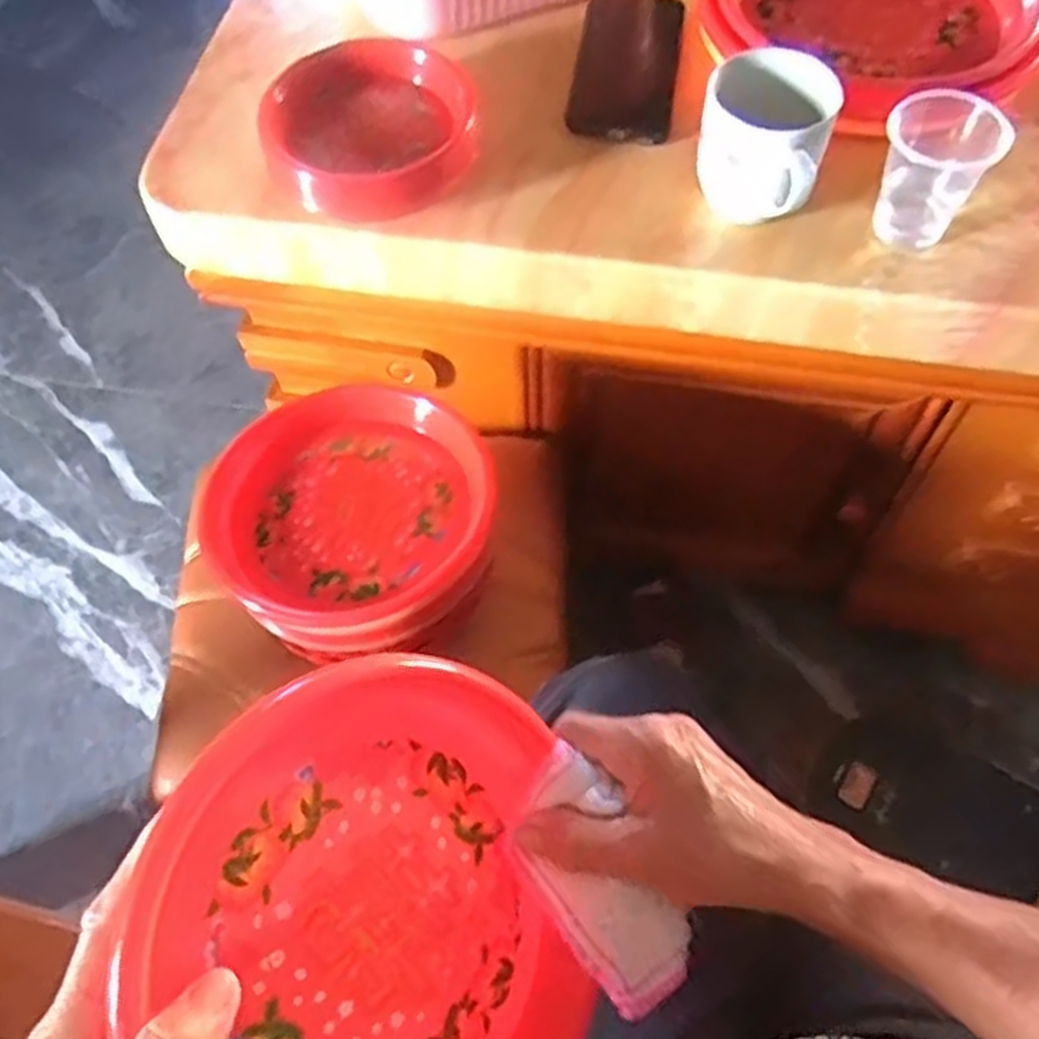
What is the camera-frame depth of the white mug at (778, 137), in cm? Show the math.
Opposite edges: (769, 46), (769, 222)
Real size across the view ≈ 11.0 cm
Size in the image = 222 − 46 = 176 px
Focal length ≈ 940 px
Depth = focal length × real size ÷ size in the image = 940 × 11.0 ÷ 176 = 58.8 cm
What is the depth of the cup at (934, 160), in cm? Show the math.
Opposite edges: (987, 100), (878, 241)
Real size across the view ≈ 11.0 cm
Size in the image = √((987 − 878)² + (241 − 100)²) = 178 px
Depth = focal length × real size ÷ size in the image = 940 × 11.0 ÷ 178 = 58.1 cm
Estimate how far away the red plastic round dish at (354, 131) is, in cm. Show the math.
Opposite edges: (257, 131), (479, 131)
Real size across the view ≈ 15.0 cm
Size in the image = 479 − 257 = 222 px
Depth = focal length × real size ÷ size in the image = 940 × 15.0 ÷ 222 = 63.5 cm
